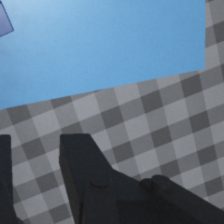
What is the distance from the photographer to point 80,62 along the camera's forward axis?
1.523ft

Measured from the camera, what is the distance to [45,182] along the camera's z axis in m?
0.51

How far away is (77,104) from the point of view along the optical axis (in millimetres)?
485

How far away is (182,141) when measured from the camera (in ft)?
1.84

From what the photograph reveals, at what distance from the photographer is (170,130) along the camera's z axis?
0.55m
